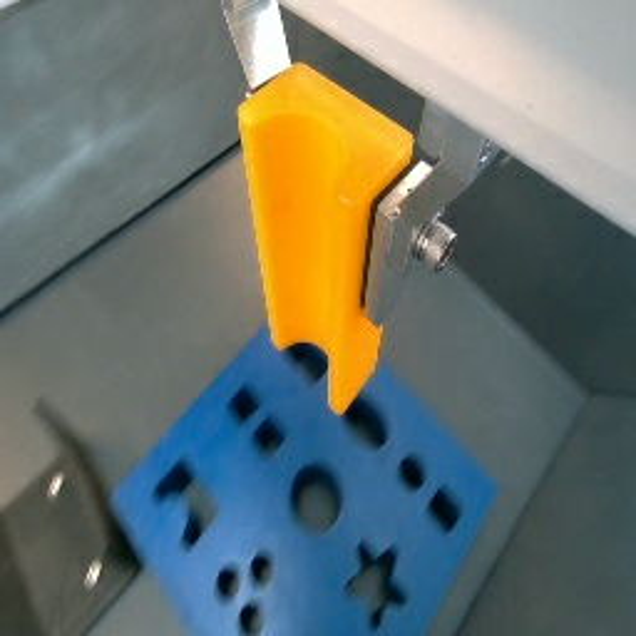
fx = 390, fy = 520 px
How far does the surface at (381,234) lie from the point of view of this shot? 10.8 cm.
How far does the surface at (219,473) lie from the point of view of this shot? 32.3 cm.
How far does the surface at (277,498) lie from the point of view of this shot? 31.6 cm.
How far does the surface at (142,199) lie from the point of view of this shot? 49.8 cm.
